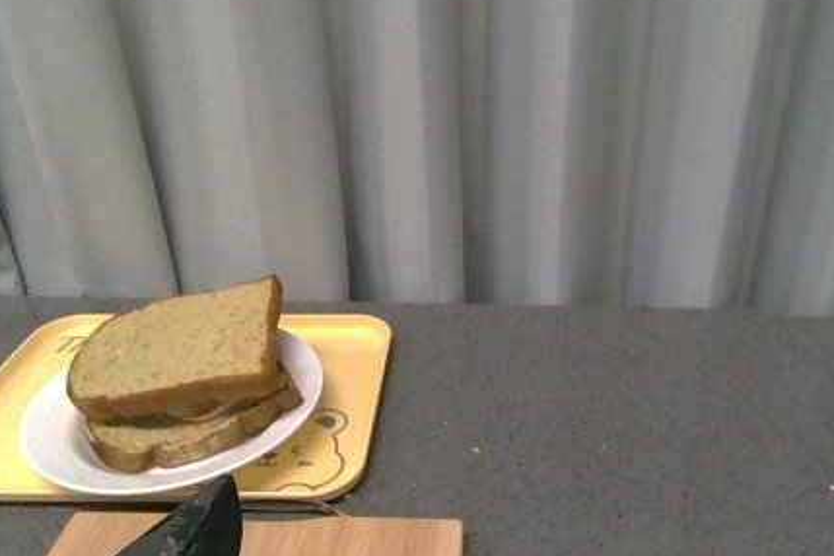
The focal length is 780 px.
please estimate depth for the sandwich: 49.0 cm
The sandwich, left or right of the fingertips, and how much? 20.0 cm to the left
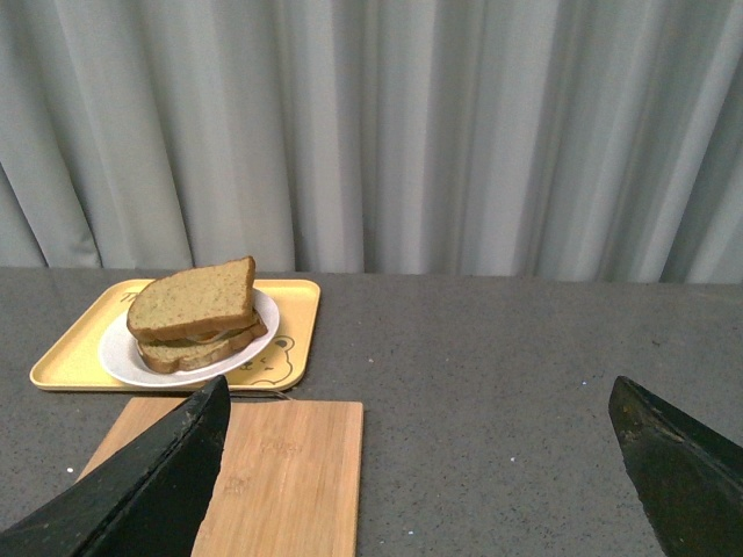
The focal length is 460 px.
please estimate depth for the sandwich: 48.9 cm
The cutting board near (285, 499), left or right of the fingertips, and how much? 7.8 cm to the left
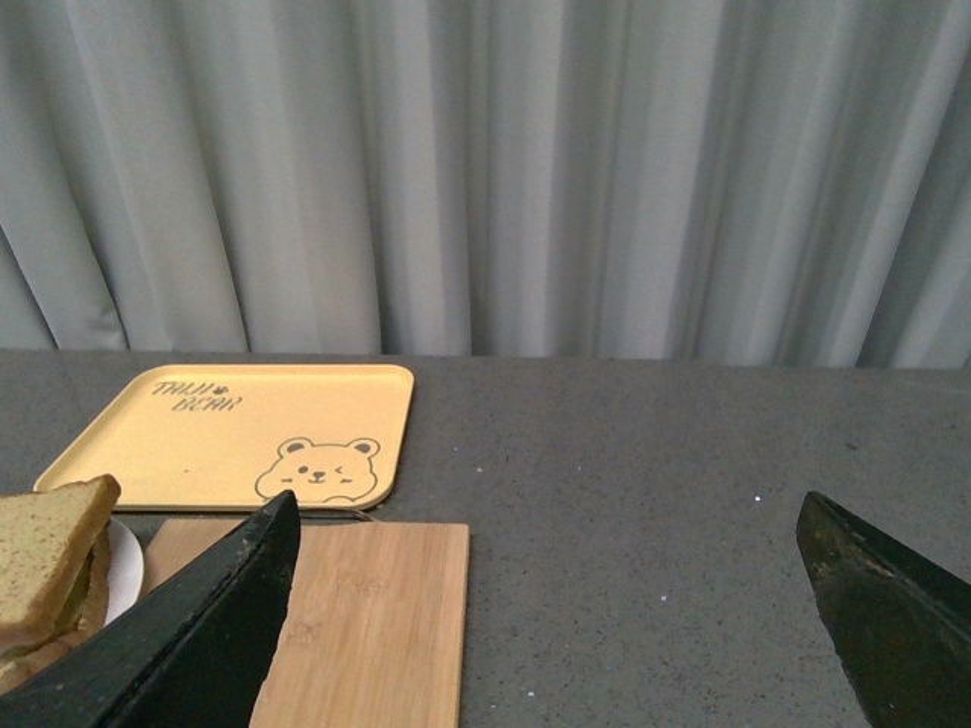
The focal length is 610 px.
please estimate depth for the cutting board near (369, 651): 37.0 cm
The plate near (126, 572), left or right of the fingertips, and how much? 25.1 cm to the left
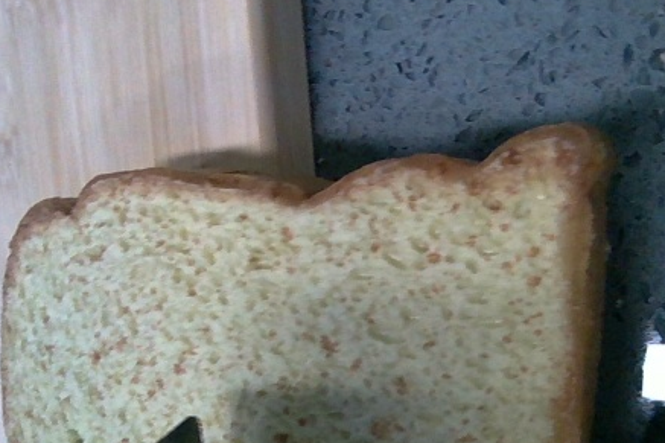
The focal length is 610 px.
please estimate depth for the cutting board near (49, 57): 15.1 cm
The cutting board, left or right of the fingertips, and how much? 8.7 cm to the left
